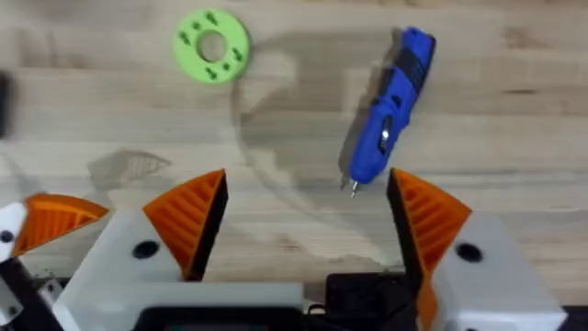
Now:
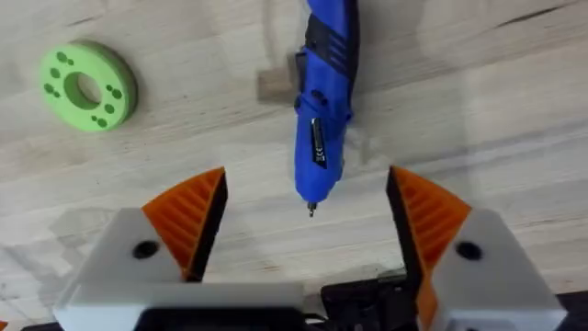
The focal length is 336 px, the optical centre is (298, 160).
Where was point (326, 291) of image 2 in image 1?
[331, 278]
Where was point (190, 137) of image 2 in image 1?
[273, 111]
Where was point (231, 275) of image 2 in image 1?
[253, 249]
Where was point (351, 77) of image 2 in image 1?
[417, 95]
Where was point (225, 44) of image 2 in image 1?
[331, 49]
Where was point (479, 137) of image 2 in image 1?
[476, 165]
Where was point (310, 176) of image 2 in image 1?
[369, 160]
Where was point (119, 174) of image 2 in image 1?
[194, 127]
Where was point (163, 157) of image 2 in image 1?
[242, 122]
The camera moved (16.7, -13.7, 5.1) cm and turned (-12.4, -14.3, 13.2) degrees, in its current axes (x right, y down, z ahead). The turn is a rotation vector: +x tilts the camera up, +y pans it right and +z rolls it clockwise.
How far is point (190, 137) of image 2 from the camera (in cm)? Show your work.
Match in image 1: (273, 111)
Lens distortion: small
Corrected for the turn = (273, 111) rotated by (12.4, 14.3, -13.2) degrees = (338, 30)
Disparity in x = 338 - 190 = 148 px
Pixels from centre = 338 - 298 = 40 px
Depth = (focal length * move right - pixels from centre * move ahead) / disparity = (336 * 16.7 - 40 * 5.1) / 148 = (5611.2 - 204) / 148 = 5407.2 / 148 = 36.5 cm
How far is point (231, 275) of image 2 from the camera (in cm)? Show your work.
Match in image 1: (253, 249)
Lens distortion: small
Corrected for the turn = (253, 249) rotated by (12.4, 14.3, -13.2) degrees = (350, 173)
Disparity in x = 350 - 231 = 119 px
Pixels from centre = 350 - 298 = 52 px
Depth = (focal length * move right - pixels from centre * move ahead) / disparity = (336 * 16.7 - 52 * 5.1) / 119 = (5611.2 - 265.2) / 119 = 5346 / 119 = 44.9 cm
